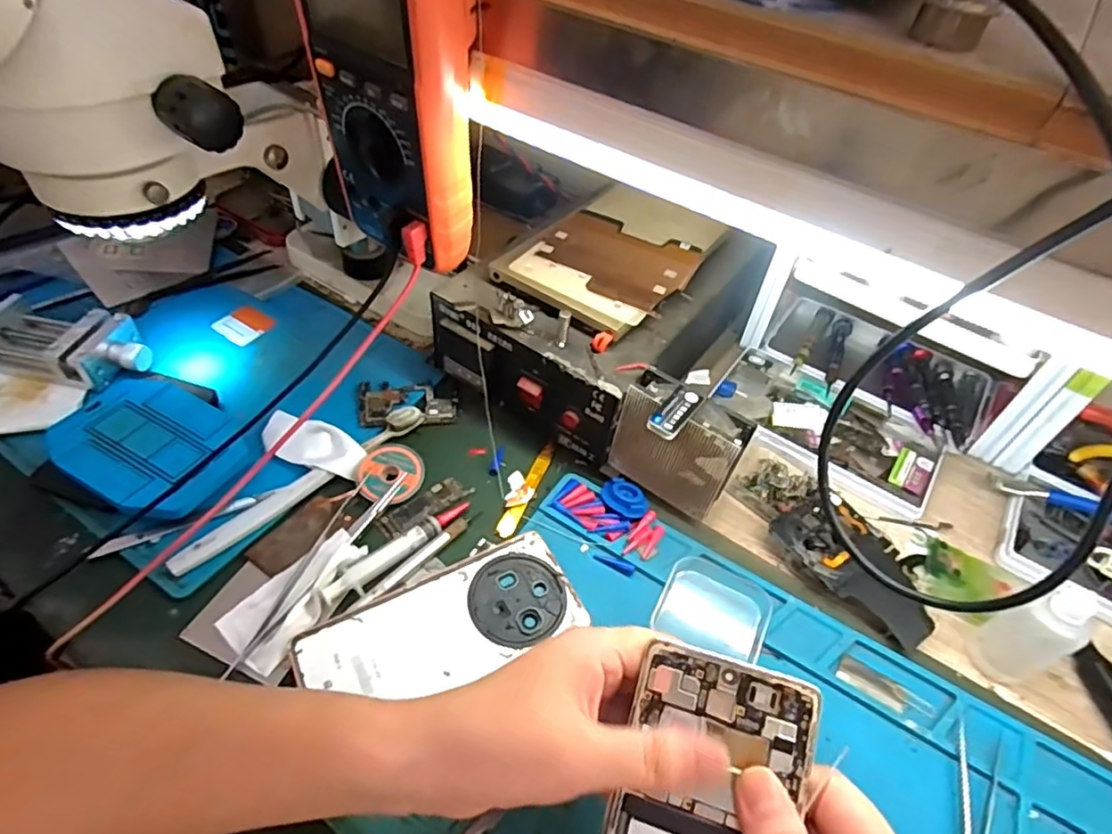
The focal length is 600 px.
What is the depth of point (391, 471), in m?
0.42
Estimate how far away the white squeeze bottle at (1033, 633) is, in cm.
35.0
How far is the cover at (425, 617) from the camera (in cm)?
35.6
